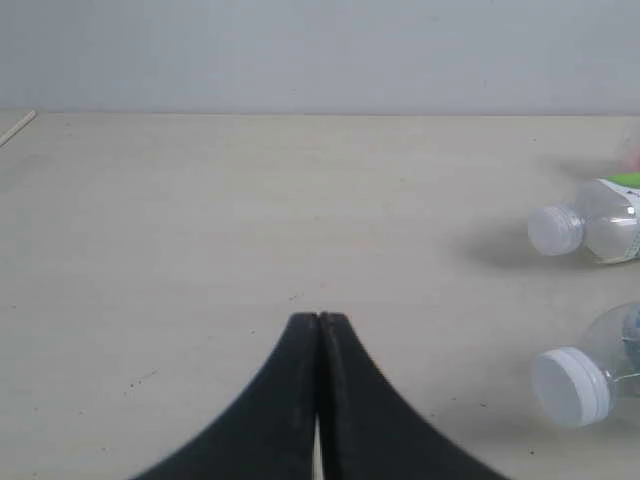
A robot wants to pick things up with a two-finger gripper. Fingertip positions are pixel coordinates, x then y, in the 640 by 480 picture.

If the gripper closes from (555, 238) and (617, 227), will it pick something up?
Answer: No

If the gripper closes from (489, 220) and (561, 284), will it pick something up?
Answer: No

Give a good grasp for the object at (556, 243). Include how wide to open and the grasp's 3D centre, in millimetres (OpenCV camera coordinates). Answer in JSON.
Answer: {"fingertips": [[521, 218], [583, 270]], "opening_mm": 74, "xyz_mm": [192, 21, 410]}

